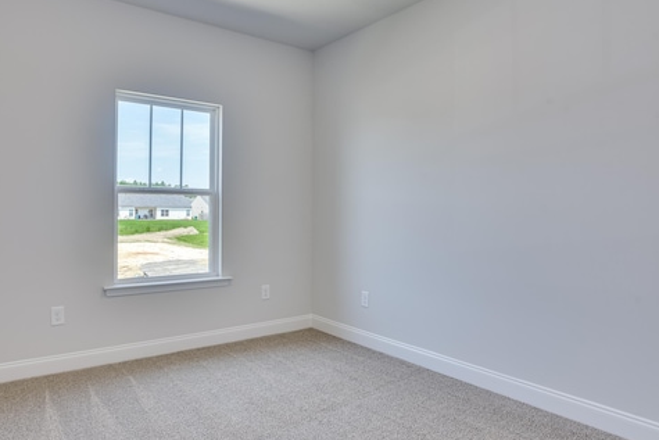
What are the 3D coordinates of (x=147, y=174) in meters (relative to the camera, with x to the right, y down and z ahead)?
(-1.40, -0.35, 3.29)

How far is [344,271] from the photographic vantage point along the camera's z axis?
152 inches

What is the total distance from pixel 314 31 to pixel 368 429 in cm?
302

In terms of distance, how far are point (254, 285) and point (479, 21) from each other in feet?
8.60

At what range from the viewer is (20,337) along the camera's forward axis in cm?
273

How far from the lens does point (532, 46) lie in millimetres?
2603

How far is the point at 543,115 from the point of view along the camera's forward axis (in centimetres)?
257

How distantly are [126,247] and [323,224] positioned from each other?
1.70 m

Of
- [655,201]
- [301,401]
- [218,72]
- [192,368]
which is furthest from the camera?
[218,72]

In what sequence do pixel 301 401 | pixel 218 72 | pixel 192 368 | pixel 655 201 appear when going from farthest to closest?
pixel 218 72 > pixel 192 368 > pixel 301 401 > pixel 655 201

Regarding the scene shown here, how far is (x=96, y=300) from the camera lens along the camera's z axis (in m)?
3.03

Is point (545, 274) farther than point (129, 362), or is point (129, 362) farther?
point (129, 362)

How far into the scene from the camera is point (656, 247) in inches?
85.7

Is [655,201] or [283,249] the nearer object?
[655,201]

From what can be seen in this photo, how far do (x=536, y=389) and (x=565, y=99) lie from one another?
5.33 ft

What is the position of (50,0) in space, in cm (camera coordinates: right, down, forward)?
(-186, -146, 280)

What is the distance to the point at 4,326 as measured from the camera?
2.68 metres

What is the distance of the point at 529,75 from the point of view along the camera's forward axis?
2.62m

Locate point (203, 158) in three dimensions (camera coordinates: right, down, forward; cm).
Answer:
(-106, -51, 360)

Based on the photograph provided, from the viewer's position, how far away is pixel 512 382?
2.71 m

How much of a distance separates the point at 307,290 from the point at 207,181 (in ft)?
4.57

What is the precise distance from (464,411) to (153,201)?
2.56 meters

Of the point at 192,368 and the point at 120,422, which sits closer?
the point at 120,422
